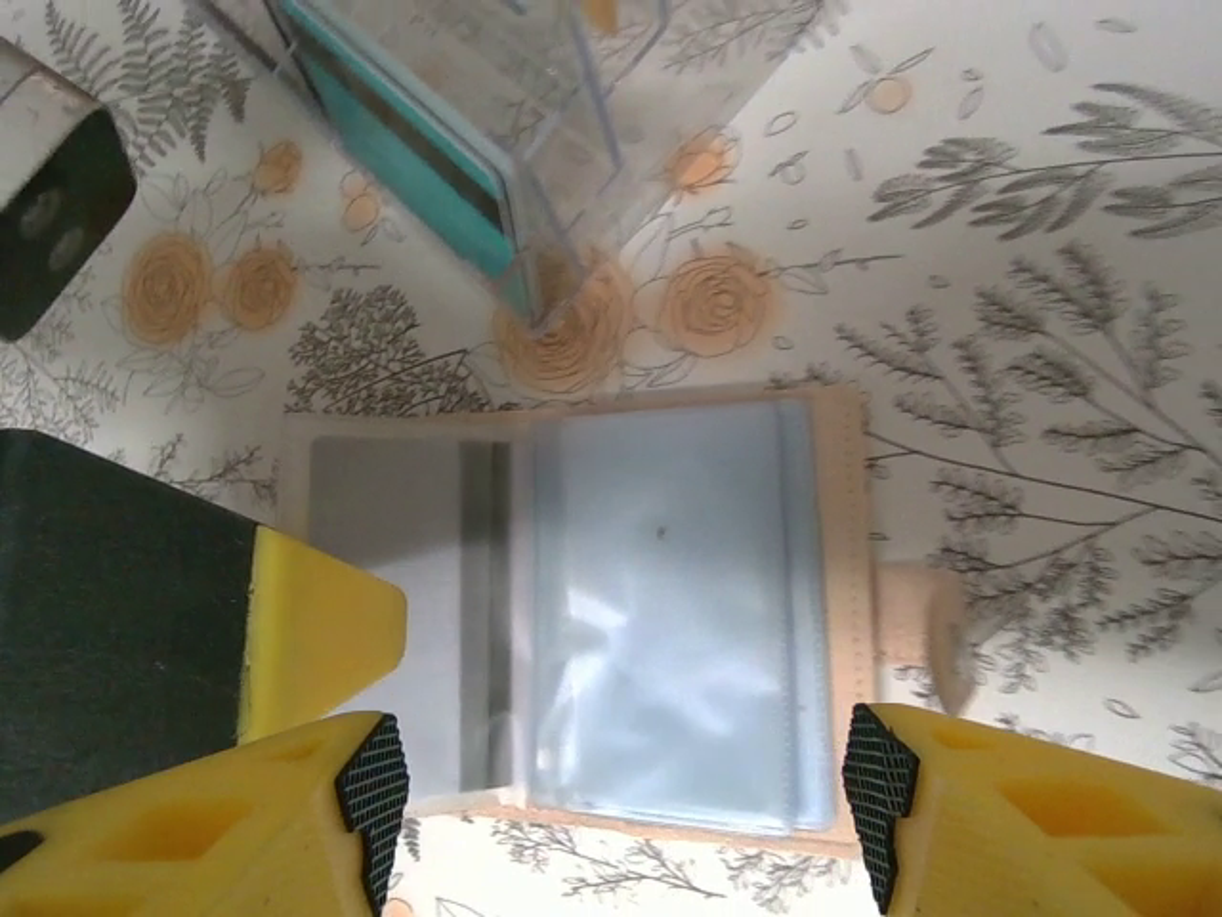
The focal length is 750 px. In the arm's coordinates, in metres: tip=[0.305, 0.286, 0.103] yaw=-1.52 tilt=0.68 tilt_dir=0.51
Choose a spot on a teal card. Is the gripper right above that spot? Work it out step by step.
Teal card: at (411, 163)
Spot straight below the gripper: (742, 667)
Gap right in the picture: about -0.071 m
Gap up in the picture: about 0.123 m
Picture right, in the arm's axes = (cos(yaw), sin(yaw)) = (cos(-1.52), sin(-1.52)) = (0.051, -0.999)
Picture up, in the arm's axes = (-sin(yaw), cos(yaw)) = (0.999, 0.051)
Move = gap right * picture right + gap up * picture up = -0.071 * (0.051, -0.999) + 0.123 * (0.999, 0.051) = (0.119, 0.077) m
Goal = tip + move = (0.305, 0.286) + (0.119, 0.077) = (0.424, 0.363) m
Length of the move = sqrt(0.119^2 + 0.077^2) = 0.142 m
Lined up (within 0.02 m)? 0.142 >= 0.02, so no
